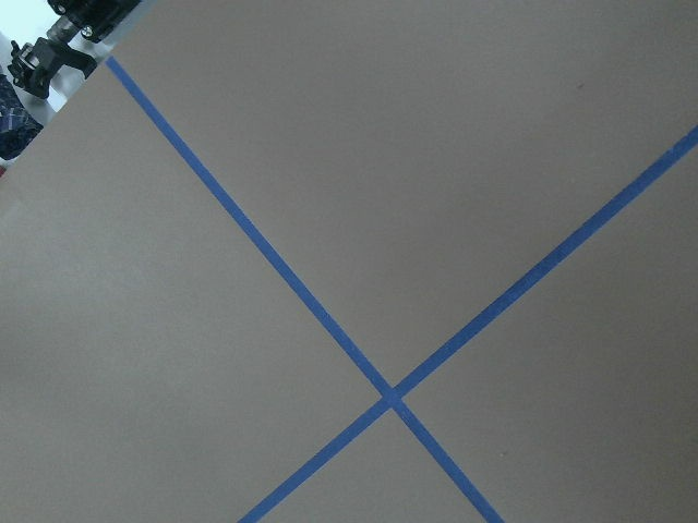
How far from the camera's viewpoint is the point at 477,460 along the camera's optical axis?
378 mm

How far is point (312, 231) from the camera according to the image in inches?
16.30

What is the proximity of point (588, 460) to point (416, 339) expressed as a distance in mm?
147

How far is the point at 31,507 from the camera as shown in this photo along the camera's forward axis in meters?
0.47

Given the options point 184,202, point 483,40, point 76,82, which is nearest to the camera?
point 483,40

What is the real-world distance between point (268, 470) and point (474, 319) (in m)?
0.21

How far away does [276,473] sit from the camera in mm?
414

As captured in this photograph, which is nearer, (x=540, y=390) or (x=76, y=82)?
(x=540, y=390)

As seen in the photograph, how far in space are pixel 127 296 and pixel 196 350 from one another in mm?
83

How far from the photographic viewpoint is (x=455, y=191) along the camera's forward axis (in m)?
0.39

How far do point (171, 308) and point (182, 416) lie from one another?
0.306 ft

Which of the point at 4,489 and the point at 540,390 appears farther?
the point at 4,489

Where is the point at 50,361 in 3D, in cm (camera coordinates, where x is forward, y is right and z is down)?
(47.1, -27.8, 9.0)

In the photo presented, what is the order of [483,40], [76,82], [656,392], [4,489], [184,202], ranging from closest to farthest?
[656,392], [483,40], [184,202], [4,489], [76,82]

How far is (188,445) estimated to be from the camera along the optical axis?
1.426 feet

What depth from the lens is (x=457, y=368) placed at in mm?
383

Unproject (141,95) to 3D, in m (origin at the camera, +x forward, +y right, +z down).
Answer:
(0.456, -0.187, -0.152)

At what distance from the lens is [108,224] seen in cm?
46.1

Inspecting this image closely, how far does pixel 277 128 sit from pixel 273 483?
29.4cm

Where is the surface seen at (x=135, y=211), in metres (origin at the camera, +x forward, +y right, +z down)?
(0.454, -0.191, -0.047)

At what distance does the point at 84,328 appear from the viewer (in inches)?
18.23

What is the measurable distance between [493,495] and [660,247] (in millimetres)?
214

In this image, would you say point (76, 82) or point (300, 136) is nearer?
point (300, 136)
